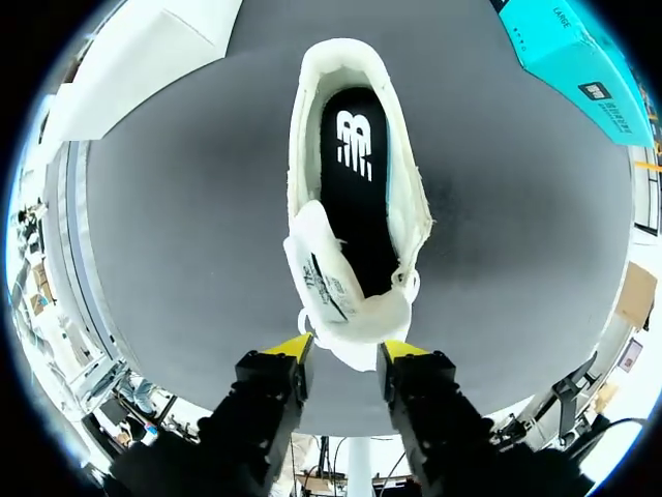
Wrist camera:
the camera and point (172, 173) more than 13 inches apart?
No.
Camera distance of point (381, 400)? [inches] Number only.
11.7
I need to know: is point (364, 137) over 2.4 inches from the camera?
Yes.
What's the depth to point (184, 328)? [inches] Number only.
10.9
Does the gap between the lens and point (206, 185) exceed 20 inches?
No.
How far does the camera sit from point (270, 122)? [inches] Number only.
7.4
